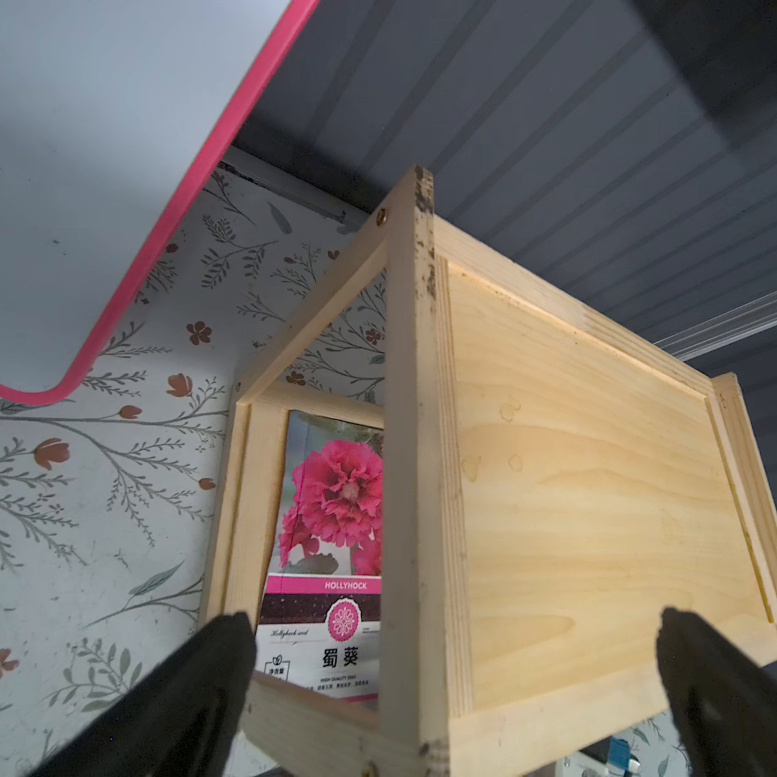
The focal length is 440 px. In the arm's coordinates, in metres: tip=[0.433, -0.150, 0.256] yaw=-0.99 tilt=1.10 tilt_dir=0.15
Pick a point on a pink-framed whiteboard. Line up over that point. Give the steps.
Pink-framed whiteboard: at (33, 131)
Going straight down, the gripper lands at: (420, 634)
Offset right in the image ≈ -0.121 m
Offset up in the image ≈ 0.149 m
Image right, in the arm's axes = (cos(yaw), sin(yaw)) = (cos(-0.99), sin(-0.99)) = (0.549, -0.836)
Image up, in the arm's axes = (-sin(yaw), cos(yaw)) = (0.836, 0.549)
Move = offset right · image right + offset up · image up = -0.121 · (0.549, -0.836) + 0.149 · (0.836, 0.549) = (0.058, 0.183) m
Goal = tip + move = (0.433, -0.150) + (0.058, 0.183) = (0.491, 0.033) m
Distance to move = √(0.058² + 0.183²) = 0.192 m
Lined up before the move (within 0.02 m)? 0.192 ≥ 0.02, so no
